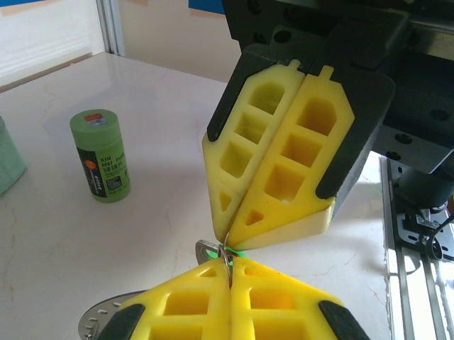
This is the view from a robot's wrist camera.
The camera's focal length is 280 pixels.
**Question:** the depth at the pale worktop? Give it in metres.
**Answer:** 0.31 m

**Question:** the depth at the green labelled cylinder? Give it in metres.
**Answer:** 0.31 m

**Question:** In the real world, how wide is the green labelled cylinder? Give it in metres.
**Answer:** 0.05 m

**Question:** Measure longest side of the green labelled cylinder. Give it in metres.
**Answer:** 0.12 m

